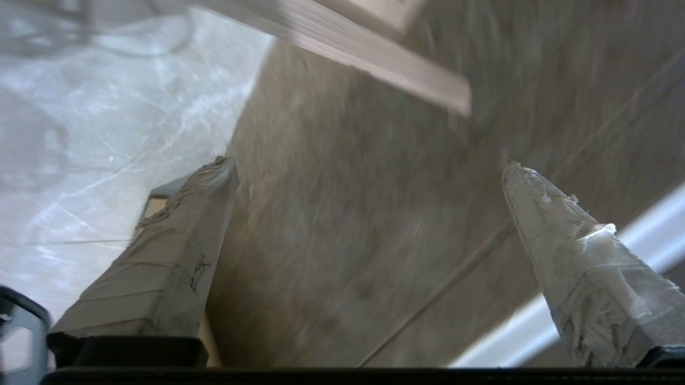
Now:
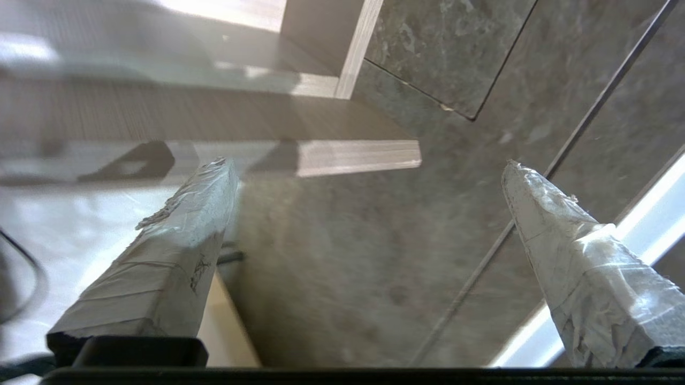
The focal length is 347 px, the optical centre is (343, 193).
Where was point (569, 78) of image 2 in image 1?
[575, 109]
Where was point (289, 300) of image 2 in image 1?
[251, 278]
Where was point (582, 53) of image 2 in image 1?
[592, 87]
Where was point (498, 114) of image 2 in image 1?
[501, 130]
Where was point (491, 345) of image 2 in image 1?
[451, 347]
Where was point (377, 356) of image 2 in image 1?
[333, 347]
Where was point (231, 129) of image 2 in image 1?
moved
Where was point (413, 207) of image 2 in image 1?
[399, 205]
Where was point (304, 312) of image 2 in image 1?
[265, 292]
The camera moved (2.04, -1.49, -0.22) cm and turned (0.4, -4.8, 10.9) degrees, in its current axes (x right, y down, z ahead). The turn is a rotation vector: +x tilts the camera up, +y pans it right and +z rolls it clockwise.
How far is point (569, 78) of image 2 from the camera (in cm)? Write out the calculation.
Same point in image 1: (575, 109)
Lens distortion: small
Without the rotation = (575, 109) rotated by (-0.4, 4.8, -10.9) degrees = (597, 59)
Parallax in x = 597 - 569 = 28 px
Pixels from centre = 597 - 343 = 254 px
Depth = (focal length · move right - pixels from centre · move ahead) / parallax = (347 · 2.04 - 254 · (-0.22)) / 28 = (707.88 - (-55.88)) / 28 = 763.76 / 28 = 27.3 cm
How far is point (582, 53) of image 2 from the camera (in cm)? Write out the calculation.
Same point in image 1: (592, 87)
Lens distortion: small
Without the rotation = (592, 87) rotated by (-0.4, 4.8, -10.9) degrees = (611, 32)
Parallax in x = 611 - 582 = 29 px
Pixels from centre = 611 - 343 = 268 px
Depth = (focal length · move right - pixels from centre · move ahead) / parallax = (347 · 2.04 - 268 · (-0.22)) / 29 = (707.88 - (-58.96)) / 29 = 766.84 / 29 = 26.4 cm
